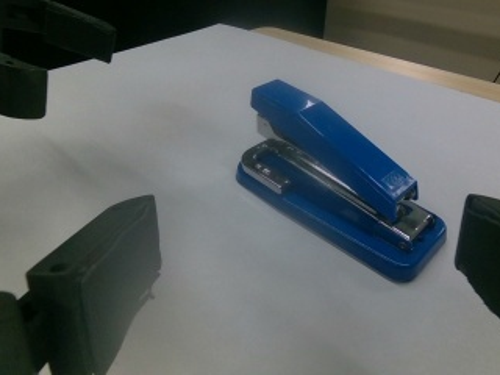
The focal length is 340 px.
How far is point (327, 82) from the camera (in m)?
0.36
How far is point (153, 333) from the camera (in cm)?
15.3
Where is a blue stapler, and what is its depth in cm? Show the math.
Pixel: (317, 171)
Endpoints: (258, 127), (437, 247)
Apparent size = sqrt((437 - 258)**2 + (247 - 127)**2) = 216 px
Physical size ~ 12.9 cm
Depth = focal length * physical size / apparent size = 340 * 12.9 / 216 = 20.3 cm
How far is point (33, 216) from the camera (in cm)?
21.5
